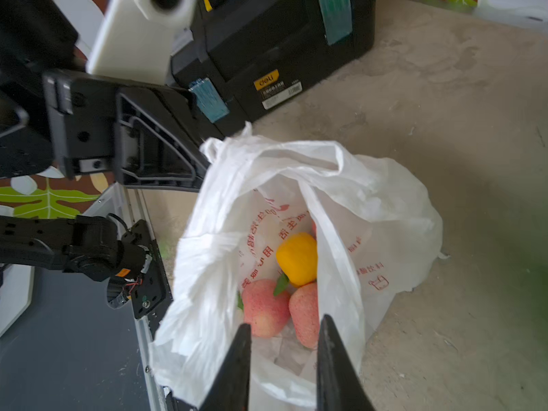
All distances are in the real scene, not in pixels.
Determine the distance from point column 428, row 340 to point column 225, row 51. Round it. 47 centimeters
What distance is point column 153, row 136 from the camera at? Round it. 16 centimeters
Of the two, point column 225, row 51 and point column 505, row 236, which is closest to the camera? point column 505, row 236
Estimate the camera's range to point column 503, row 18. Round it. 39 centimeters
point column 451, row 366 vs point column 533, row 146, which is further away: point column 533, row 146
